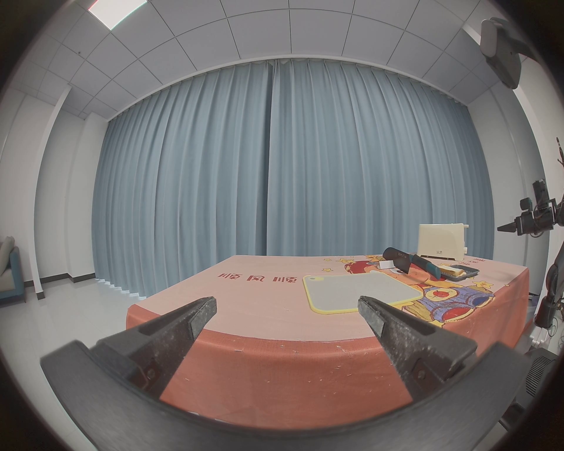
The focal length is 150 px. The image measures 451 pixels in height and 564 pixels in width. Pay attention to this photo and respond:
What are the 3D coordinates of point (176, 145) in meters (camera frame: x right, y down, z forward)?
(-1.136, -0.850, 1.326)

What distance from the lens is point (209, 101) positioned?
51.01 inches

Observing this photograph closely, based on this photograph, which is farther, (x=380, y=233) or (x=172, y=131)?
(x=172, y=131)

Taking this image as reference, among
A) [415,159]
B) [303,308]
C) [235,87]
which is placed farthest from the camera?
[235,87]

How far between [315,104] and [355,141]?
532 mm

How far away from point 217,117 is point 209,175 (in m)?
0.633

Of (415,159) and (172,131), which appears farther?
(172,131)

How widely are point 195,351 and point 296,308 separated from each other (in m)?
0.183

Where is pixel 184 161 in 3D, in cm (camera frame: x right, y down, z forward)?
(-97.9, -63.6, 130.5)

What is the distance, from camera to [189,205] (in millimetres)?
1319

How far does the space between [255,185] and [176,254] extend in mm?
1036

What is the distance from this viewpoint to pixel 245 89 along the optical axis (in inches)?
49.66

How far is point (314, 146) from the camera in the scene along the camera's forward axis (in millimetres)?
1213

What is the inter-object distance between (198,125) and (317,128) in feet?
3.995

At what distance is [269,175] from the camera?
1207 millimetres

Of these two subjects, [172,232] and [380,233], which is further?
[172,232]

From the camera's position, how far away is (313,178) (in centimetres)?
121.6

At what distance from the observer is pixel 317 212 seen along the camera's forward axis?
1.208 m

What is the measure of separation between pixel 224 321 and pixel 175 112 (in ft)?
7.368

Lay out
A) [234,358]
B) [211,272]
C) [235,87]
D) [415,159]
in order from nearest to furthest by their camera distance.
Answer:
1. [234,358]
2. [211,272]
3. [415,159]
4. [235,87]

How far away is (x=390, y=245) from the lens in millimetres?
1157

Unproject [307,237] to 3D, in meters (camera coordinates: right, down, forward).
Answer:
(0.215, 0.109, 1.226)

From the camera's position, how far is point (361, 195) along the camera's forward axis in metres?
1.183
